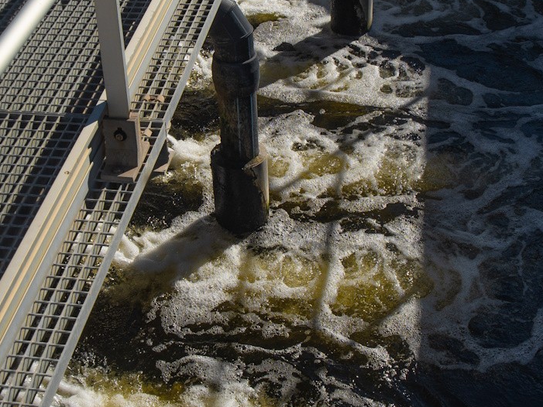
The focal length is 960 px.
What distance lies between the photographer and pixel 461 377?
4472 mm

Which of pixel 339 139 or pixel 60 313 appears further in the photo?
pixel 339 139

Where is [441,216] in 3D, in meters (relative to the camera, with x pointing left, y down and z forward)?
(-0.96, 0.07, 5.45)

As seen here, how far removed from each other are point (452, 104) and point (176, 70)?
3778 millimetres

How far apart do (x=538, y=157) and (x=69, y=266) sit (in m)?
4.23

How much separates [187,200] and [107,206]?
3.06 m

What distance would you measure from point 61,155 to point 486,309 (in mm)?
2931

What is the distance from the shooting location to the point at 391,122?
6.25m

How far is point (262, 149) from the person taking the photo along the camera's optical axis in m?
6.00

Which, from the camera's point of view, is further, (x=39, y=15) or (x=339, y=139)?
(x=339, y=139)

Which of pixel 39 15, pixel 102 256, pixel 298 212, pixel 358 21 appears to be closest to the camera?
pixel 39 15

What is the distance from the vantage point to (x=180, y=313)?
4.81 meters

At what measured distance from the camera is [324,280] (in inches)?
197

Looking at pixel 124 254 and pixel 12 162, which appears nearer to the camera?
pixel 12 162

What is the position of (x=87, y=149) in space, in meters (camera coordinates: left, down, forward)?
(0.48, -0.14, 2.51)

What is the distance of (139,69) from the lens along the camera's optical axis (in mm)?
2838

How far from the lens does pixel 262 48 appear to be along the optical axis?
7.03 metres

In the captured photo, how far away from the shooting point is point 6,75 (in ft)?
9.25

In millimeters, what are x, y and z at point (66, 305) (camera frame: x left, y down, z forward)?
(474, 234, 2234)

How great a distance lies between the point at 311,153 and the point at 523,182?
1.28m

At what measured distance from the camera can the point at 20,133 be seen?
259 centimetres

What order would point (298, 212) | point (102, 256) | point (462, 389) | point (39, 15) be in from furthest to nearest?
1. point (298, 212)
2. point (462, 389)
3. point (102, 256)
4. point (39, 15)

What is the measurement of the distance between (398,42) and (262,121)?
147cm
